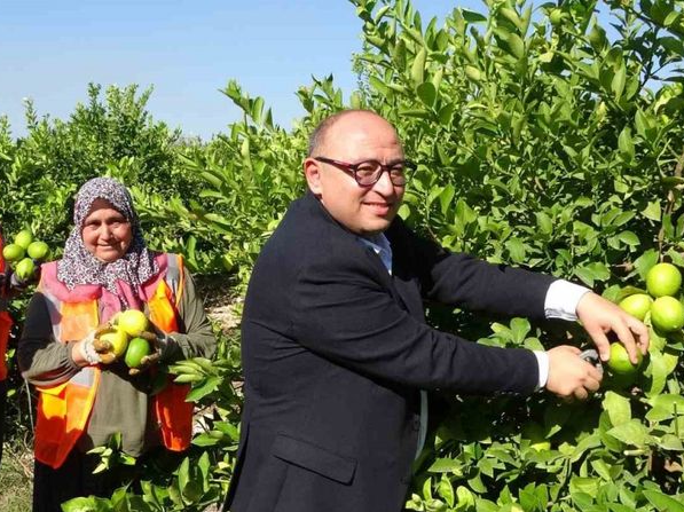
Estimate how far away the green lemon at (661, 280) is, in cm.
174.5
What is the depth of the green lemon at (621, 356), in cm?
173.8
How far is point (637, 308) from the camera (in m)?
1.776
